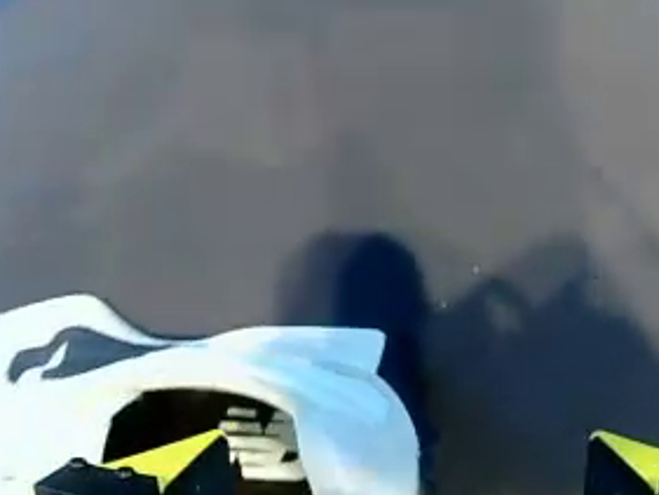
Along the viewing direction, how far away is the sneaker at (111, 376)? No need to be exact.
=> approx. 6 inches
Out of the point at (221, 45) and the point at (416, 395), which one is the farther away?
=> the point at (221, 45)
how far apart the point at (599, 17) and the point at (221, 45)
No need to be exact.
=> approx. 8 inches
Which has the larger distance to the camera, the point at (19, 188) or the point at (599, 17)?
=> the point at (19, 188)
Report the depth value at the point at (465, 442). No need to be exact.
=> approx. 9 inches
Is the point at (381, 219) less than 20 inches away from where the picture was taken? Reply YES or NO.
=> YES
What depth does the camera see the point at (381, 31) at? No need to be exact.
=> approx. 10 inches
how far is the point at (381, 219) from the sneaker at (111, 376) in real life
No need to be exact.
=> approx. 6 inches
